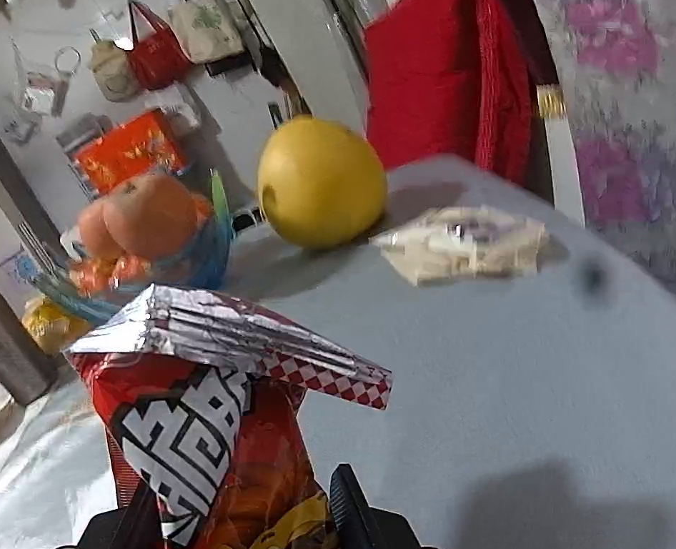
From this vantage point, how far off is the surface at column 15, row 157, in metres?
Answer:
1.993
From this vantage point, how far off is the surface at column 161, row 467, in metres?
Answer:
0.073
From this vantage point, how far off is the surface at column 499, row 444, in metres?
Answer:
0.176
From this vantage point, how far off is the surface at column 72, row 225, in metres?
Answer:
2.205
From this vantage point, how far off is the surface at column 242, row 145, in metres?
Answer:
2.209
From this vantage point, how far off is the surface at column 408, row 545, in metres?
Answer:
0.076
